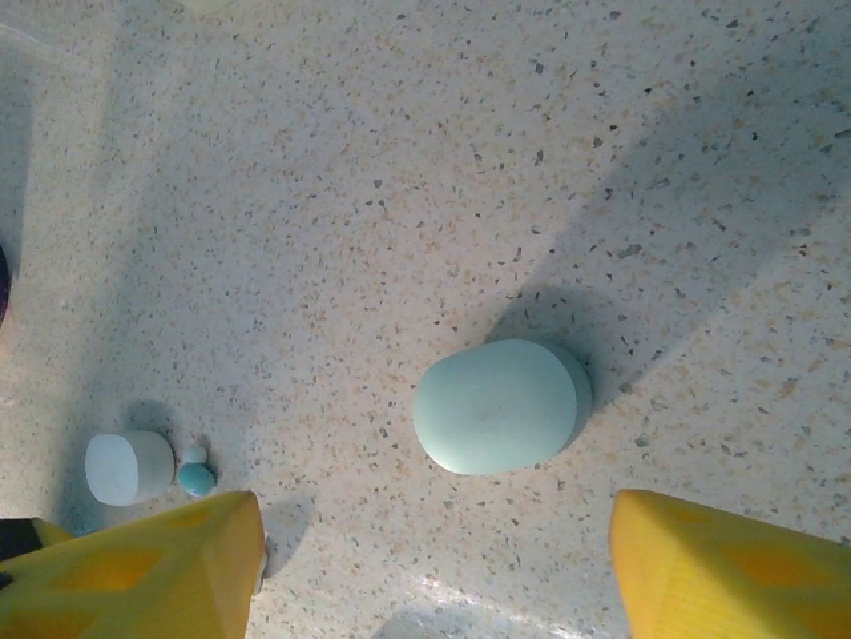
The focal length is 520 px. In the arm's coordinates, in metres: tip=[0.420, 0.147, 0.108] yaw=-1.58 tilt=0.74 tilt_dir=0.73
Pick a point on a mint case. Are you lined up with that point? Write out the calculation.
Mint case: pixel (503, 404)
Where the gripper would land if it went straight down: (562, 453)
Offset right in the picture ≈ -0.018 m
Offset up in the picture ≈ 0.014 m
Picture right, in the arm's axes = (cos(yaw), sin(yaw)) = (cos(-1.58), sin(-1.58)) = (-0.009, -1.000)
Picture up, in the arm's axes = (-sin(yaw), cos(yaw)) = (1.000, -0.009)
Move = offset right × picture right + offset up × picture up = -0.018 × (-0.009, -1.000) + 0.014 × (1.000, -0.009) = (0.014, 0.018) m
Target = tip + move = (0.420, 0.147) + (0.014, 0.018) = (0.434, 0.165) m
Distance to move = √(0.014² + 0.018²) = 0.023 m
Lined up (within 0.02 m)? 0.023 ≥ 0.02, so no
